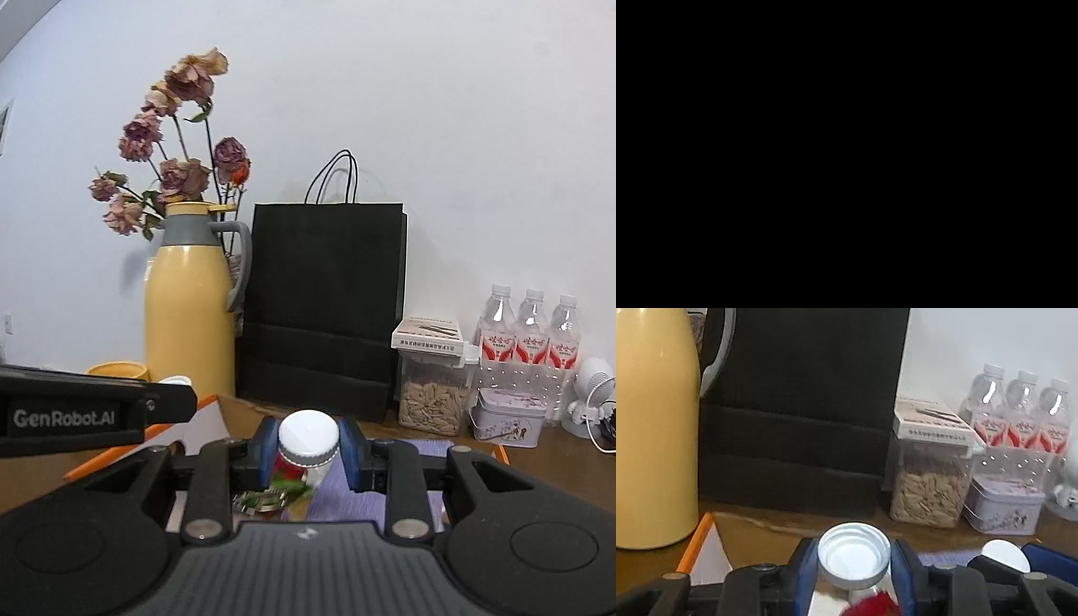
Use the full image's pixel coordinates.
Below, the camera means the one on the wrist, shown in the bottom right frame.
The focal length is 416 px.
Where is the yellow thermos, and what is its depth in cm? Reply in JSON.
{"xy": [642, 421], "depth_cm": 35.9}
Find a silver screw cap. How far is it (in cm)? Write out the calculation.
Pixel: (854, 557)
Edge pixels: (847, 522), (862, 589)
Size in the image = √((862 − 847)² + (589 − 522)²) = 69 px
Real size ≈ 2.6 cm
Distance = focal length × real size ÷ size in the image = 416 × 2.6 ÷ 69 = 15.7 cm
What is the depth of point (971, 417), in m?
0.616
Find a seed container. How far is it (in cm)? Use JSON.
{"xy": [931, 477], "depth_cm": 53.9}
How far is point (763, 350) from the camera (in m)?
0.499
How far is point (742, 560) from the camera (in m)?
0.373
